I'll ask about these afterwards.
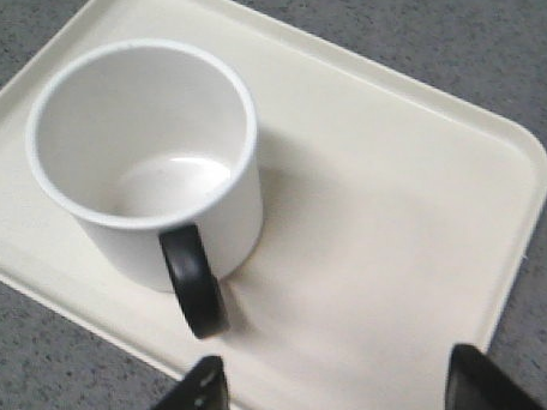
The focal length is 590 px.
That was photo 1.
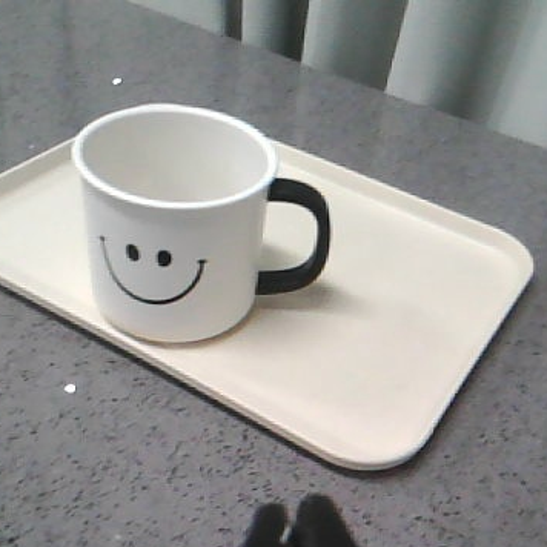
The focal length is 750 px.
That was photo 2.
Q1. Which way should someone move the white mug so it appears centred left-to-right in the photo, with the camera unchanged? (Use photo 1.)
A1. right

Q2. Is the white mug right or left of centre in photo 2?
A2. left

